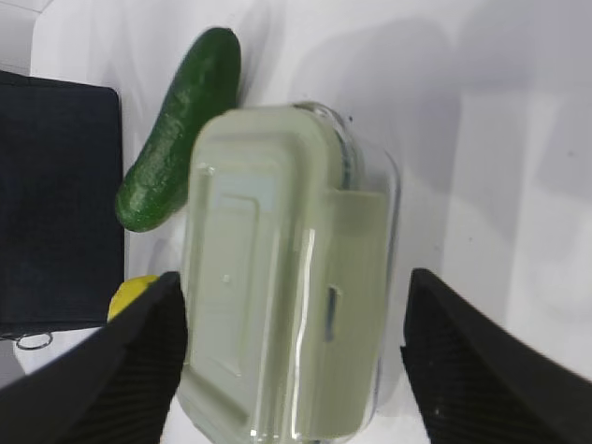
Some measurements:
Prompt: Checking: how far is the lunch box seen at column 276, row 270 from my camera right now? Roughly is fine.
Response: Roughly 17 cm.

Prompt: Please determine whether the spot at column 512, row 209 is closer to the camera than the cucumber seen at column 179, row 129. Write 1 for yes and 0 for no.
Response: 1

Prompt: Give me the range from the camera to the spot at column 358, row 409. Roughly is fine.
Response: Roughly 17 cm.

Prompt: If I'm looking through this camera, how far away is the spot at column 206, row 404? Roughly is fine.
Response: Roughly 20 cm.

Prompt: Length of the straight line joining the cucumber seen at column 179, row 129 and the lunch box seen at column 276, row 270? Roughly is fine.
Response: Roughly 15 cm.

